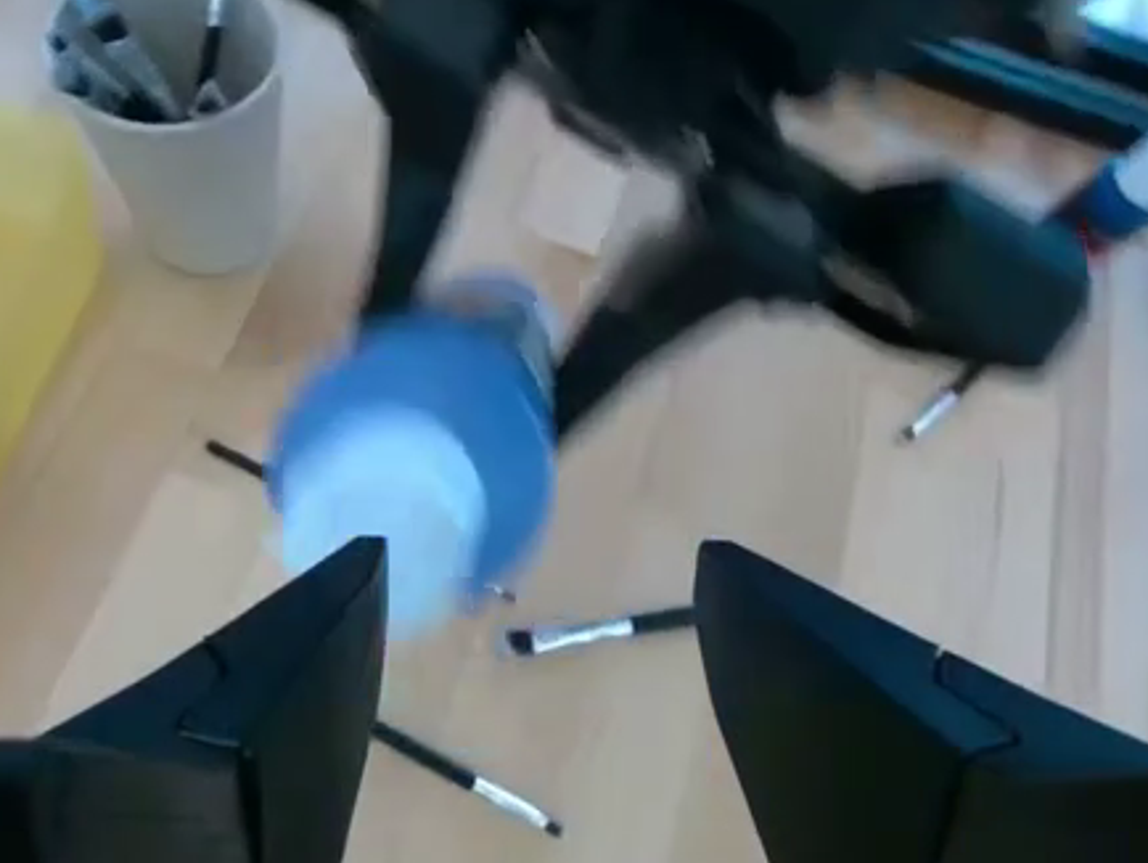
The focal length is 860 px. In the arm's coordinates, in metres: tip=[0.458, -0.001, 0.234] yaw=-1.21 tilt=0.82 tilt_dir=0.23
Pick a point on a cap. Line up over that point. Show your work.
Cap: pixel (398, 483)
Spot straight below the gripper: (405, 754)
Offset right in the picture ≈ -0.018 m
Offset up in the picture ≈ 0.015 m
Picture right, in the arm's axes = (cos(yaw), sin(yaw)) = (cos(-1.21), sin(-1.21)) = (0.353, -0.936)
Picture up, in the arm's axes = (-sin(yaw), cos(yaw)) = (0.936, 0.353)
Move = offset right × picture right + offset up × picture up = -0.018 × (0.353, -0.936) + 0.015 × (0.936, 0.353) = (0.008, 0.022) m
New position = tip + move = (0.458, -0.001) + (0.008, 0.022) = (0.466, 0.021) m
Distance to move = √(0.008² + 0.022²) = 0.023 m
Lined up before the move (within 0.02 m)? 0.023 ≥ 0.02, so no
